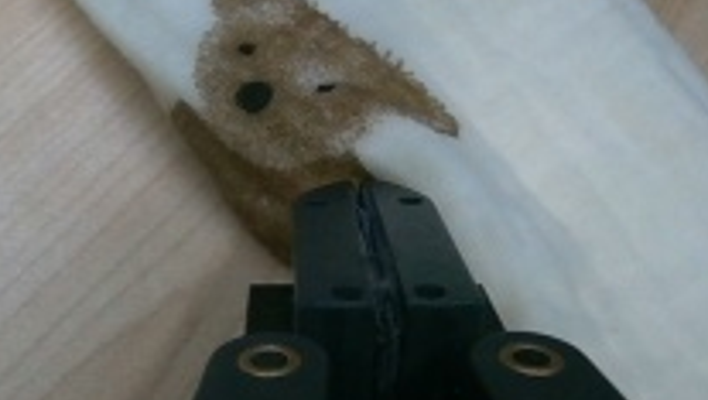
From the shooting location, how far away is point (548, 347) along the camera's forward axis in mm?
76

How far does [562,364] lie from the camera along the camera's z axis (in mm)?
73

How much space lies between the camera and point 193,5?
0.337ft

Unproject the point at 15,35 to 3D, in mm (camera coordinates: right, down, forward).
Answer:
(-56, -27, 120)

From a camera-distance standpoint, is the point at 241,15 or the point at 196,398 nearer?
the point at 196,398

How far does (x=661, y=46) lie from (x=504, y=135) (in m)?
0.036

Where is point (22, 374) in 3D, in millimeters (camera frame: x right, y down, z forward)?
(-45, 24, 97)

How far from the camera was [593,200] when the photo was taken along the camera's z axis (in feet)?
0.350

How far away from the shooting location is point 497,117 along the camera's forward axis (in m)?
0.109

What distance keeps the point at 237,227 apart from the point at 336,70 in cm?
2.9

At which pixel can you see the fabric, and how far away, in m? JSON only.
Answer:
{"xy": [607, 104], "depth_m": 0.114}

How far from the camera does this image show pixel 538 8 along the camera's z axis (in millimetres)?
121

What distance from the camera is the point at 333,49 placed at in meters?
0.104

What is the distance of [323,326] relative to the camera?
7.7 cm

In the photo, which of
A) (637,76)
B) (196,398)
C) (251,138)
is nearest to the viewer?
(196,398)

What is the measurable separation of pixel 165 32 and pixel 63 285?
0.039 meters

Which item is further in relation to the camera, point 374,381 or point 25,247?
point 25,247
